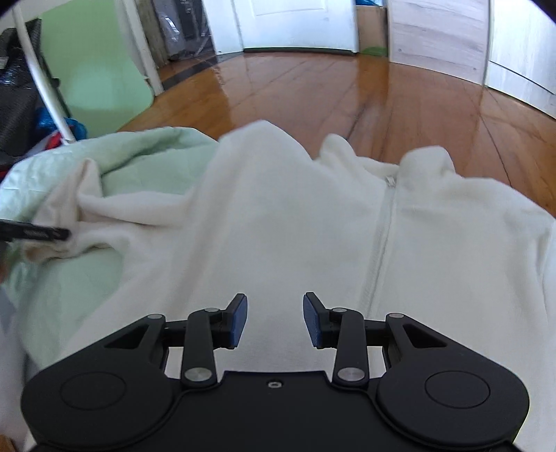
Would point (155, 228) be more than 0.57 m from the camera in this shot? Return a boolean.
False
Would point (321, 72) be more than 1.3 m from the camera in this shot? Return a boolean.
False
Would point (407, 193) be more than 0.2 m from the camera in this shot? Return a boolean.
True
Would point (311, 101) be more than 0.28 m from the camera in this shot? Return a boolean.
True
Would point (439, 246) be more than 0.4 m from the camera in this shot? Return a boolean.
False
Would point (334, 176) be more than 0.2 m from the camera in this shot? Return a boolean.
True
